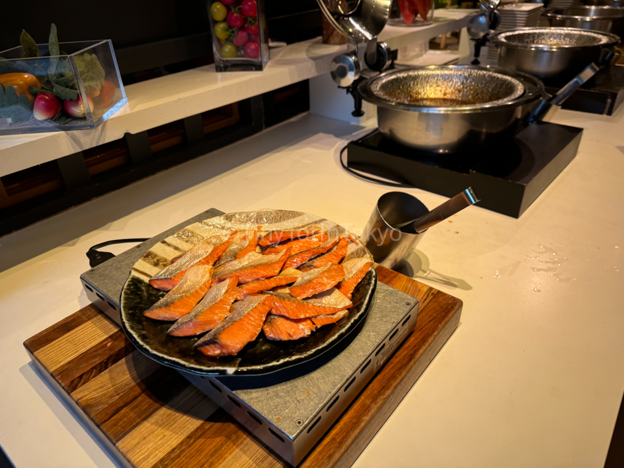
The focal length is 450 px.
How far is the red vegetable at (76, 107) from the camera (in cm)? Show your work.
Endpoints: (63, 106), (93, 106)
Real span ~ 5.5 cm
Span in the image = 93 - 63 = 30 px
Distance from the camera = focal length * real span / span in the image = 450 * 5.5 / 30 = 82.5 cm
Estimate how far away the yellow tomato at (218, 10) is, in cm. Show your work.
Endpoints: (218, 1), (218, 21)
Real span ~ 5.0 cm
Span in the image = 21 - 1 = 20 px
Distance from the camera = focal length * real span / span in the image = 450 * 5.0 / 20 = 112.5 cm
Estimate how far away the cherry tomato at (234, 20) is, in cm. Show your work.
Endpoints: (232, 11), (232, 27)
Real span ~ 4.1 cm
Span in the image = 27 - 11 = 16 px
Distance from the camera = focal length * real span / span in the image = 450 * 4.1 / 16 = 115.3 cm
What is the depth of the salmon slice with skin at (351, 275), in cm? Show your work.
Endpoints: (370, 258), (346, 296)
Real span ~ 6.5 cm
Span in the image = sqrt((370 - 346)**2 + (296 - 258)**2) = 45 px
Distance from the camera = focal length * real span / span in the image = 450 * 6.5 / 45 = 65.0 cm
